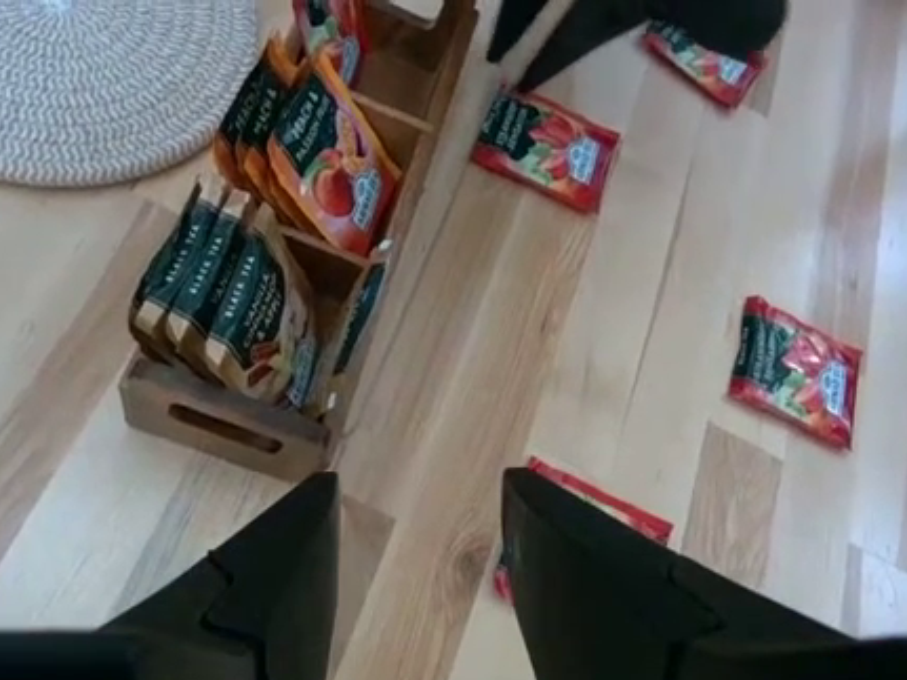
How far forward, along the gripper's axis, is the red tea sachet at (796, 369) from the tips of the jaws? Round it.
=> 0.25 m
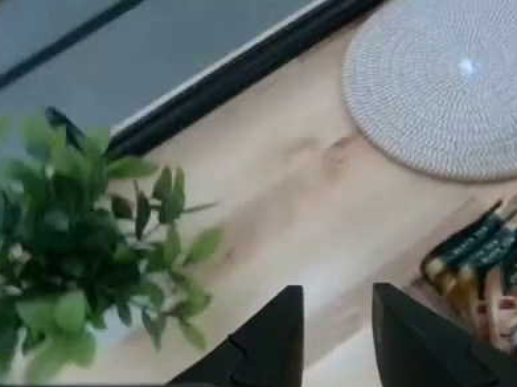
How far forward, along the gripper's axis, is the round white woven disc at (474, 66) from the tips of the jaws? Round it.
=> 0.27 m
